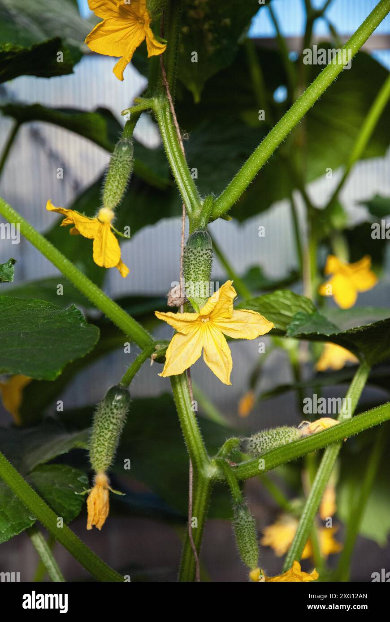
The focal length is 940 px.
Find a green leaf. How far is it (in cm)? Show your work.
Location: (279, 307)
Endpoints: (236, 306), (314, 307)
Apparent size = √((314 − 236)² + (307 − 306)²) = 78 px
Physical size ≈ 4.1 cm
Depth = focal length × physical size / apparent size = 940 × 4.1 / 78 = 49.4 cm
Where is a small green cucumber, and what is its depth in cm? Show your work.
Location: (108, 427)
Endpoints: (96, 472), (119, 386)
Apparent size = √((119 − 96)² + (472 − 386)²) = 89 px
Physical size ≈ 4.1 cm
Depth = focal length × physical size / apparent size = 940 × 4.1 / 89 = 43.3 cm
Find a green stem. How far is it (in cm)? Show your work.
Location: (324, 470)
Endpoints: (285, 569), (366, 364)
Apparent size = √((366 − 285)² + (569 − 364)²) = 220 px
Physical size ≈ 10.8 cm
Depth = focal length × physical size / apparent size = 940 × 10.8 / 220 = 46.1 cm
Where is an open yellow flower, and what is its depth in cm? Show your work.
Location: (210, 334)
Endpoints: (160, 374), (255, 312)
Apparent size = √((255 − 160)² + (374 − 312)²) = 113 px
Physical size ≈ 4.7 cm
Depth = focal length × physical size / apparent size = 940 × 4.7 / 113 = 39.1 cm
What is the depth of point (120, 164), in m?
0.45
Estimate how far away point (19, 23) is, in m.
0.57
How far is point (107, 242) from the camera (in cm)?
43.4
